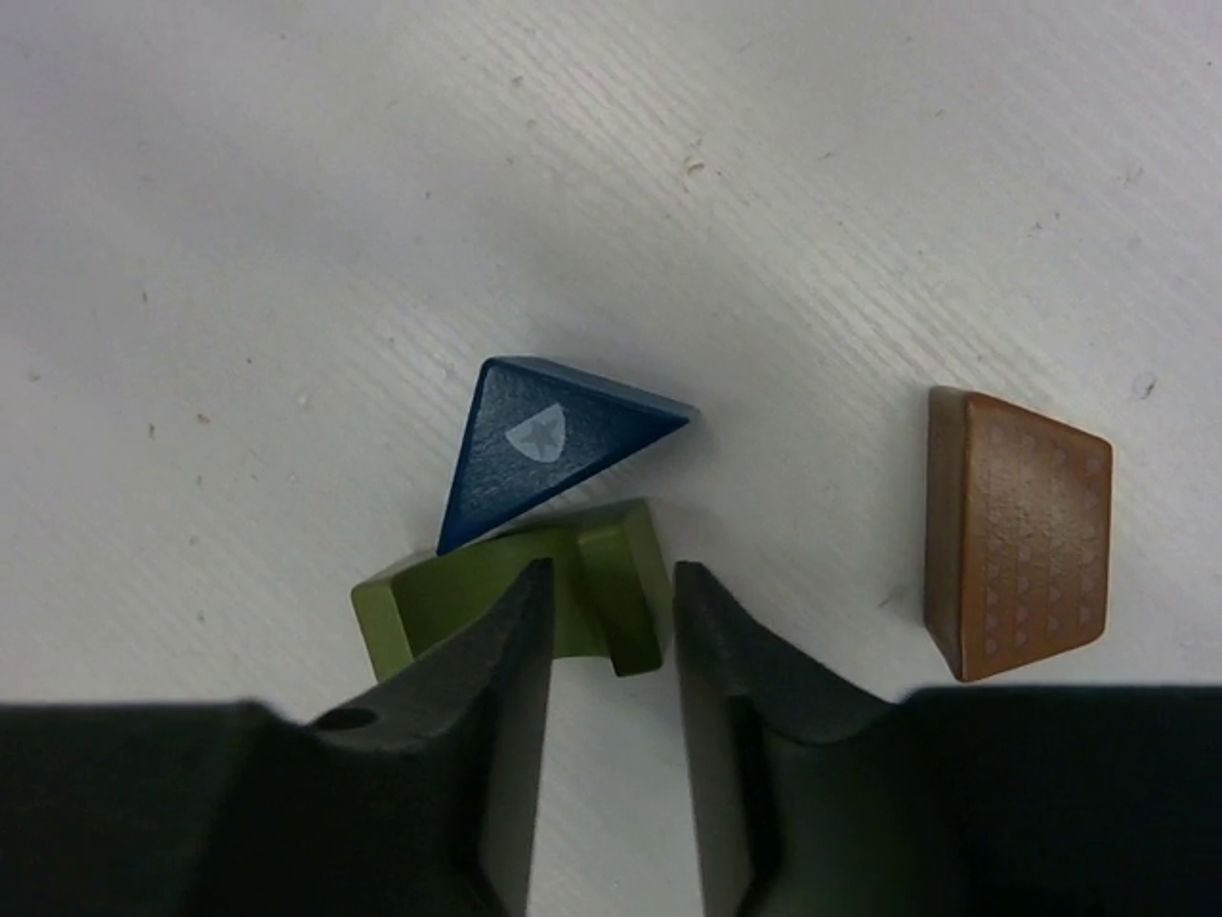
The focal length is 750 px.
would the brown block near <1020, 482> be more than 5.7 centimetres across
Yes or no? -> no
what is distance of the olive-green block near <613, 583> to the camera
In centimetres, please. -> Somewhere near 14.1 centimetres.
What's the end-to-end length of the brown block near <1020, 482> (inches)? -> Around 1.7 inches long.
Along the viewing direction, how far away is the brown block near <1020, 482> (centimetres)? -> It's about 12.5 centimetres away.
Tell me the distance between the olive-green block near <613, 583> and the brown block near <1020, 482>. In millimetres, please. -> That's roughly 73 millimetres.
